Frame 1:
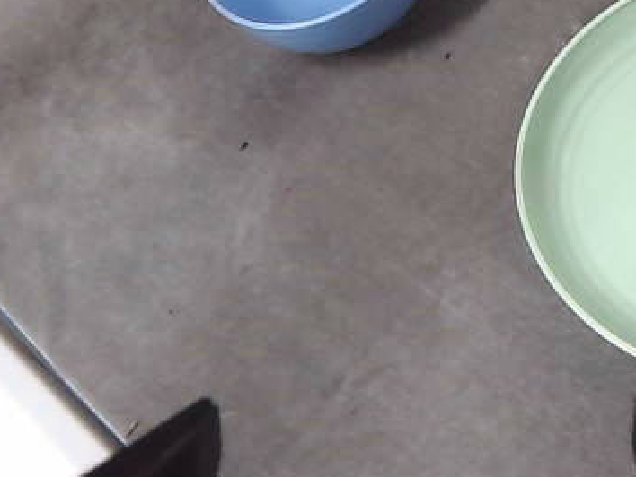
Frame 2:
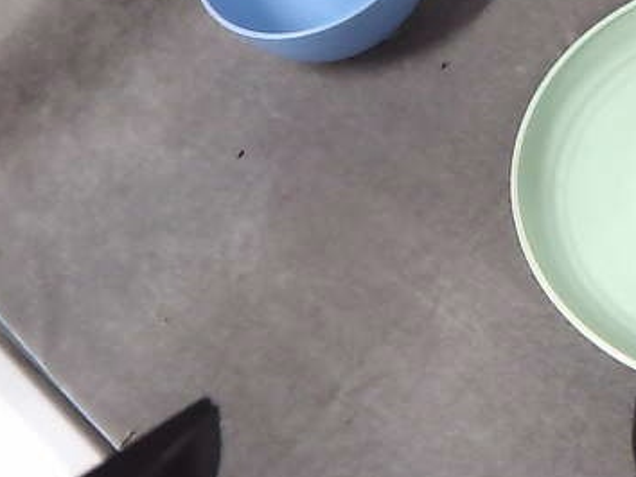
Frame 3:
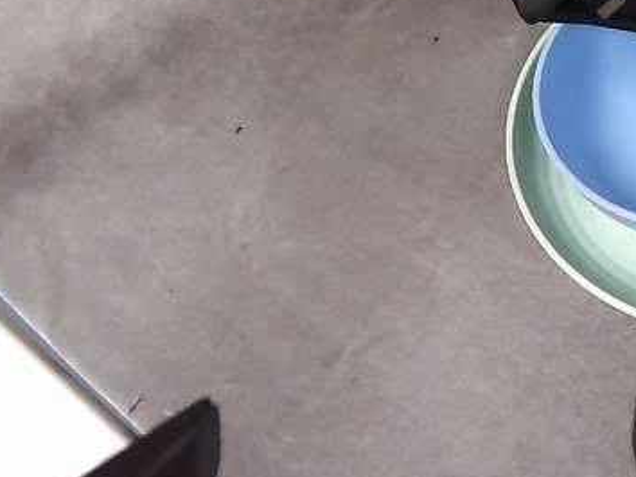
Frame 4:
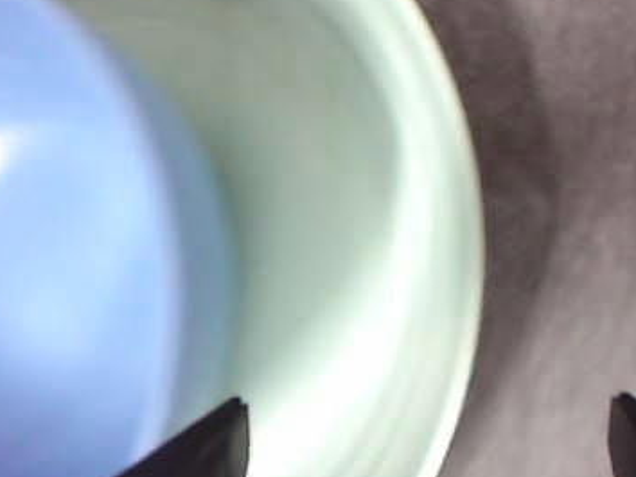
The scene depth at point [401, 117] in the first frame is 41.9 centimetres.
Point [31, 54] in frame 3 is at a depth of 55.5 centimetres.
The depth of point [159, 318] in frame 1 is 43.1 centimetres.
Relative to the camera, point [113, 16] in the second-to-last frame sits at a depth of 54.1 centimetres.
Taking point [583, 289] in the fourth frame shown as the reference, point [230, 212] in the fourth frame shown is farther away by 3.4 centimetres.
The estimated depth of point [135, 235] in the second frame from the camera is 46.0 centimetres.
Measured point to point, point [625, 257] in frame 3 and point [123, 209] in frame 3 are 27.6 centimetres apart.
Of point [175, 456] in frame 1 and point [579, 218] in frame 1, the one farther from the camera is point [579, 218] in frame 1.
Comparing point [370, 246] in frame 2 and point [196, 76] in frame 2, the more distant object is point [196, 76] in frame 2.
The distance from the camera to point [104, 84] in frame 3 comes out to 51.8 centimetres.
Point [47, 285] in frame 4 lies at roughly 22.7 centimetres from the camera.
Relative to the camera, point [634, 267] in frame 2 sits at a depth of 33.7 centimetres.
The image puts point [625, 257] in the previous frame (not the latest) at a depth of 34.5 centimetres.
